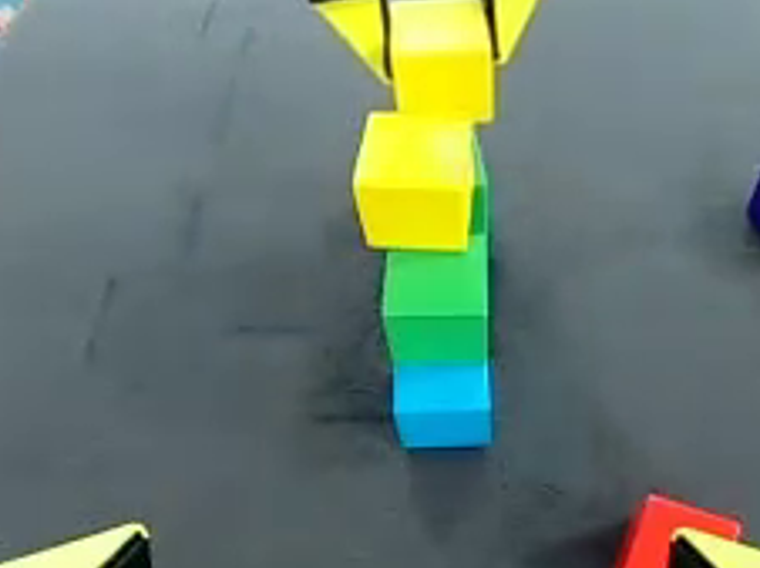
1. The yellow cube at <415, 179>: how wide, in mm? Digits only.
32
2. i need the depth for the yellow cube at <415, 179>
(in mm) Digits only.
191
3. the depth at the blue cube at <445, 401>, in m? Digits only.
0.22
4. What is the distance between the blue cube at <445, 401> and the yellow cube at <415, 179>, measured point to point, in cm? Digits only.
7
